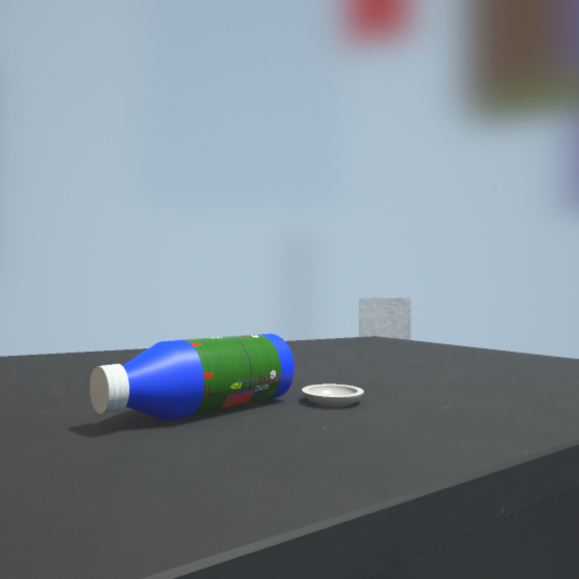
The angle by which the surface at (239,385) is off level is 78 deg.
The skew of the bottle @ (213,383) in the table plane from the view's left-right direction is 45 deg.
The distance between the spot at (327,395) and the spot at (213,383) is 95 mm.
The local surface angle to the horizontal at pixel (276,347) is 49 deg.
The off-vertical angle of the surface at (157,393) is 10 deg.
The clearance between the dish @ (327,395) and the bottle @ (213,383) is 10 mm.
